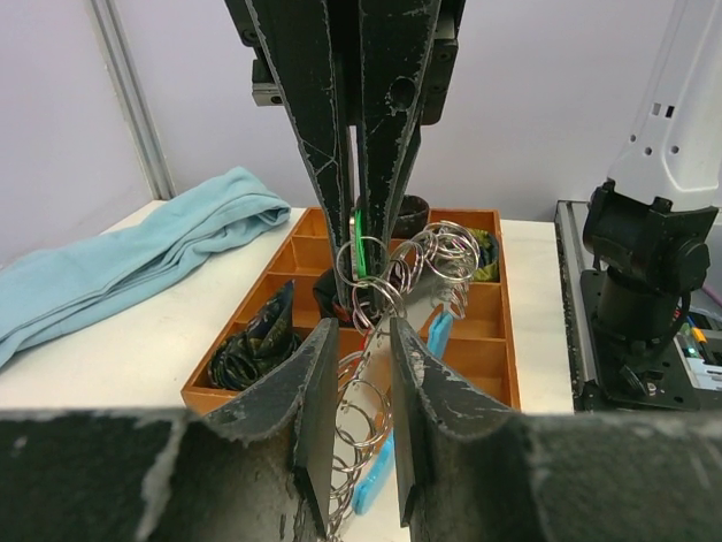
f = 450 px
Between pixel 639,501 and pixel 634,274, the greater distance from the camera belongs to pixel 634,274.
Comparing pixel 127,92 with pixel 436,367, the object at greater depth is pixel 127,92.
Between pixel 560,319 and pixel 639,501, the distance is 47.6 cm.
